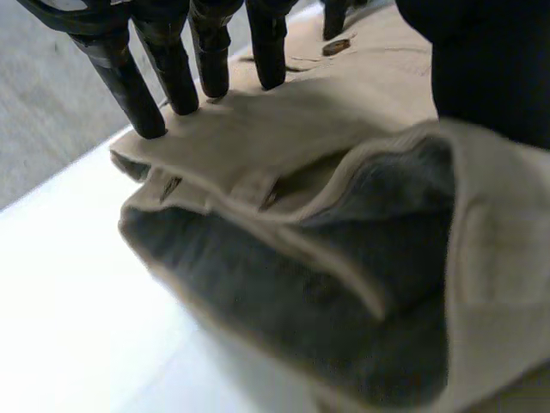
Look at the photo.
**Range to point 3,252, in centimeters?**
32.6cm

**Range to point 15,137, in centimeters?**
51.2cm

**Range to point 26,208, in centimeters?**
43.5cm

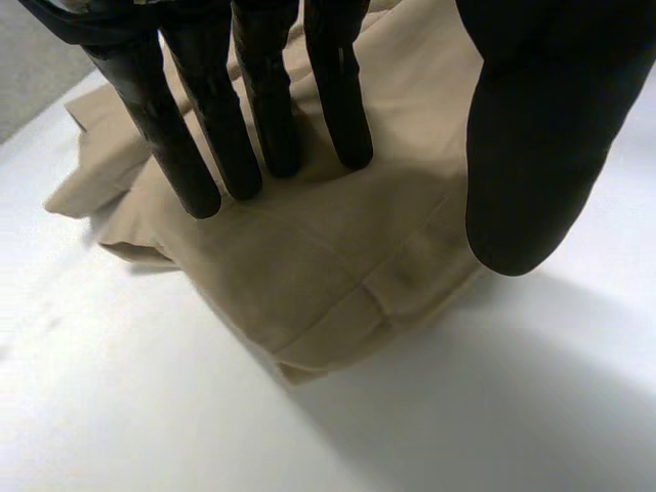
**Range to point 18,265, in centimeters?**
27.1cm

**Range to point 399,431, in centimeters?**
14.5cm

**Range to point 31,443, in centimeters?**
18.2cm

